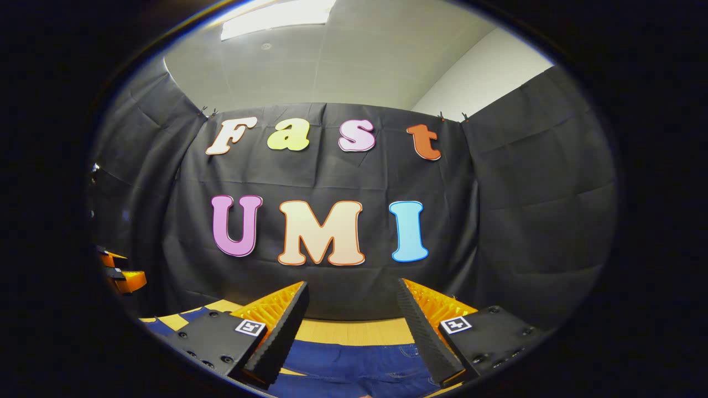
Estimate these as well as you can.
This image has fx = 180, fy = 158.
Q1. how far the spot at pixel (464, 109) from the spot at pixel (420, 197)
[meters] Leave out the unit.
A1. 0.949

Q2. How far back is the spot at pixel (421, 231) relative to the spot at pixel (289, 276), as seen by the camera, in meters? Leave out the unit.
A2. 0.113

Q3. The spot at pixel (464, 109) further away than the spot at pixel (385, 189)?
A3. yes

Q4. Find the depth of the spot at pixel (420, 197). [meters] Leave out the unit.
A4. 0.768

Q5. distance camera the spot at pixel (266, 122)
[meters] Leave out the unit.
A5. 0.750

